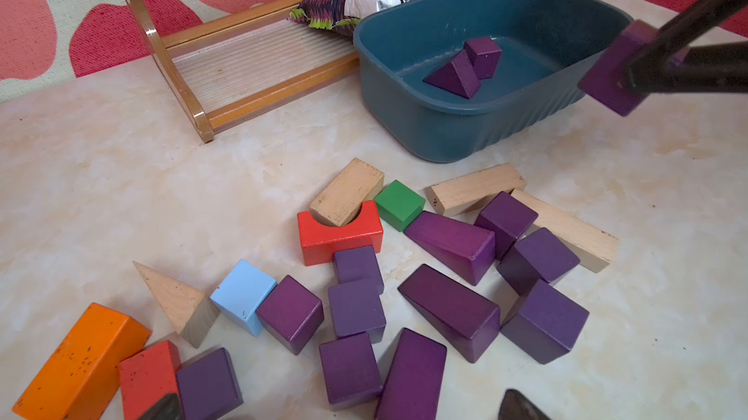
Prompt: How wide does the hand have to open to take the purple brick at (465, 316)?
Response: Somewhere near 0.032 metres.

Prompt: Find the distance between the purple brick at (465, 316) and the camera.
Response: Close to 0.190 metres.

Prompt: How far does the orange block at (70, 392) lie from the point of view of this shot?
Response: Approximately 0.165 metres.

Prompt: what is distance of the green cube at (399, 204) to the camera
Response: I'd estimate 0.244 metres.

